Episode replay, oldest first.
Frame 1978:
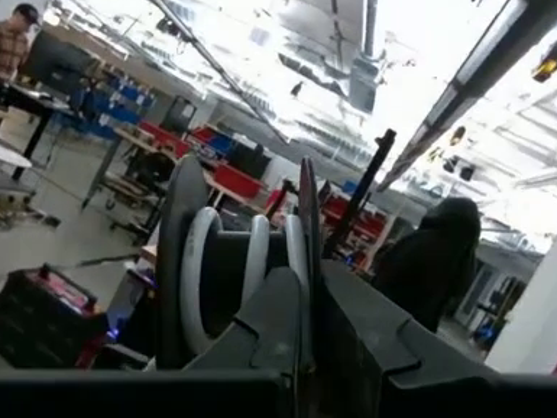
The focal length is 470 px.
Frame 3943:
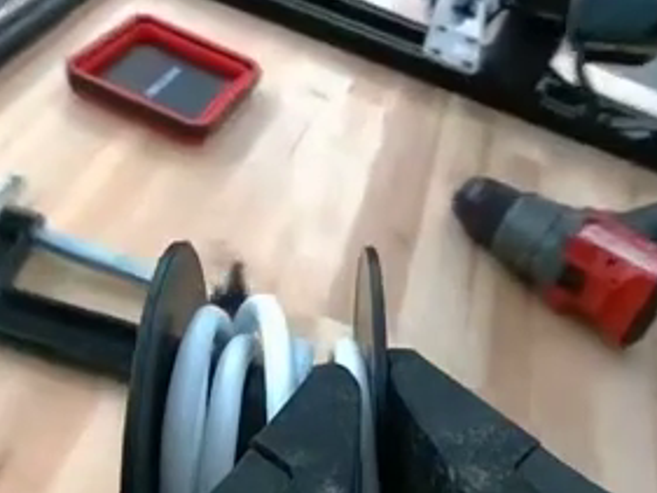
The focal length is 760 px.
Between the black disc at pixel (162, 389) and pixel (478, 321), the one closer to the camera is the black disc at pixel (162, 389).
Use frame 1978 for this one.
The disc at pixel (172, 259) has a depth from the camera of 0.11 m.
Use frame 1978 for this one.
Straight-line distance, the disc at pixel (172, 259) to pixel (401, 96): 5.31 m.
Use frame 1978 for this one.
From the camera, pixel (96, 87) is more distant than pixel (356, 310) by 5.02 m.
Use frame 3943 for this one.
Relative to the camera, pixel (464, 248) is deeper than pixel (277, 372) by 0.43 m.
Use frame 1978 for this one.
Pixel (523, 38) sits 2.01 m from the camera.
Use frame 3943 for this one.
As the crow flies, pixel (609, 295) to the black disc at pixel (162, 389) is 0.42 m.
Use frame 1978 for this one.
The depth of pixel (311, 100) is 5.34 m.
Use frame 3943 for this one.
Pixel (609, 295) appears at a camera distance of 0.48 m.
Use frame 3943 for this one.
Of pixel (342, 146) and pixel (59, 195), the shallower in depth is pixel (59, 195).
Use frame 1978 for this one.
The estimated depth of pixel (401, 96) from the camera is 5.10 m.
